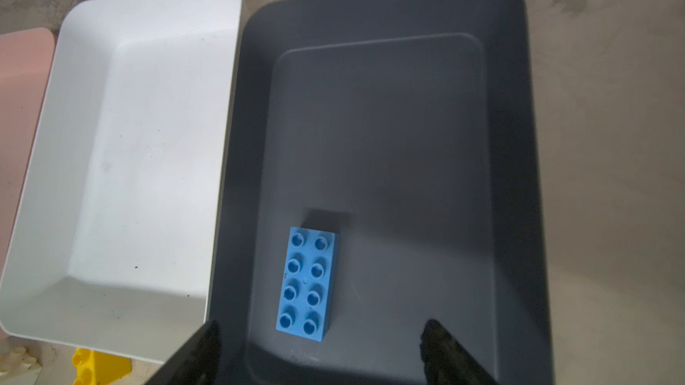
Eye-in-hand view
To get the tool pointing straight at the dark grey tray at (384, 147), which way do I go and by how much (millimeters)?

right by 49; up by 29

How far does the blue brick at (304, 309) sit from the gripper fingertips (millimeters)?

75

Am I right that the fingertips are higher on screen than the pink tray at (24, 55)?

no

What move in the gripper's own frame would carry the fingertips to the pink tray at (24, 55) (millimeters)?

left by 317; up by 86; forward by 254

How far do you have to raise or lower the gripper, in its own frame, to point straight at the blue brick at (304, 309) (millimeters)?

down by 49

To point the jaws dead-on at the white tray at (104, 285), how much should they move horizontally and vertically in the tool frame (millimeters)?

left by 191; down by 84

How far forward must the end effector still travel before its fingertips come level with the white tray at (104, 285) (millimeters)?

111

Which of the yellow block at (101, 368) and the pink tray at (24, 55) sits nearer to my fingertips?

yellow block

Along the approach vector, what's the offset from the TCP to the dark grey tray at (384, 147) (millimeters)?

126

